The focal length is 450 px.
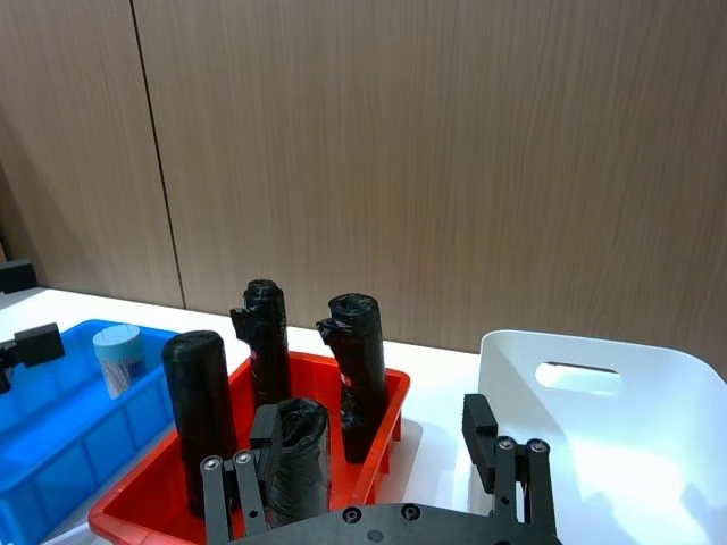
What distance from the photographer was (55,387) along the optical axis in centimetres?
51.8

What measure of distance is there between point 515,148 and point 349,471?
396mm

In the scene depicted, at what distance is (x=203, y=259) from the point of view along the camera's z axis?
709 millimetres

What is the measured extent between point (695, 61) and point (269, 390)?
0.539 m

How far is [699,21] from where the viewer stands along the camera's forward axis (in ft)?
1.403

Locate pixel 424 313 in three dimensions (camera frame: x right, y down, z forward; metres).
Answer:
(0.089, 0.057, 0.630)

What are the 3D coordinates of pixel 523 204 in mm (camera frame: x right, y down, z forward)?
(195, -82, 538)

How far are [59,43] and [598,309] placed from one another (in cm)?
82.9

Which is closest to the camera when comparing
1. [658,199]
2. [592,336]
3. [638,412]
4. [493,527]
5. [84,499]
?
[493,527]

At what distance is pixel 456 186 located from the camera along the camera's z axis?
55.4 cm

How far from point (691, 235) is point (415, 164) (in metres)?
0.322

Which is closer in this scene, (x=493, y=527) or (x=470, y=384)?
(x=493, y=527)

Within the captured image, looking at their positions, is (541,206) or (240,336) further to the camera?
(541,206)

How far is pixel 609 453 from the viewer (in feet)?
1.436

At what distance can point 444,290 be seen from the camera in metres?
0.608

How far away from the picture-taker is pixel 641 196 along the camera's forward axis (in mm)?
496

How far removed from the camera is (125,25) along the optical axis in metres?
0.604

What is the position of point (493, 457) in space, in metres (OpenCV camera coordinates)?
(0.041, 0.057, 0.138)

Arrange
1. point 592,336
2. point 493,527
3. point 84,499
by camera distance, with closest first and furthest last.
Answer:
point 493,527
point 84,499
point 592,336

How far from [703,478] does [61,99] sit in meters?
0.915

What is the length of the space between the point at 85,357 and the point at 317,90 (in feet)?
1.457

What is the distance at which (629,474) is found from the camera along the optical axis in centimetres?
41.5
